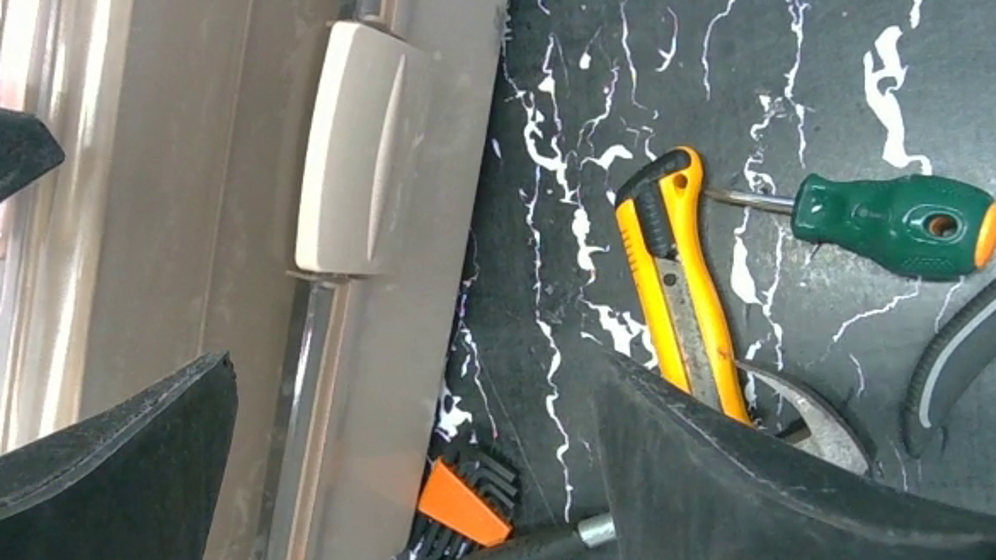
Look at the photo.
The left-right offset of the screwdriver at pixel <916, 222> with respect to the end effector is seventeen centimetres right.
The axial distance from the jaws to the screwdriver at pixel <916, 222> is eight centimetres.
